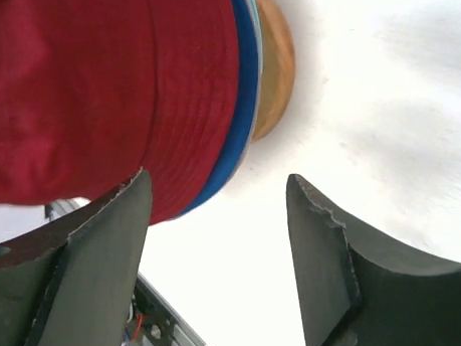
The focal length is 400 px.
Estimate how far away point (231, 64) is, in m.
0.24
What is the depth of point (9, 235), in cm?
75.9
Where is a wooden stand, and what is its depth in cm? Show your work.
Position in the image: (277, 80)
Opposite edges: (273, 0), (273, 127)
Apparent size = 127 - 0 = 127 px
True size: about 10.8 cm
Depth = focal length * true size / apparent size = 400 * 10.8 / 127 = 34.0 cm
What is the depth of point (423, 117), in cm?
26.8
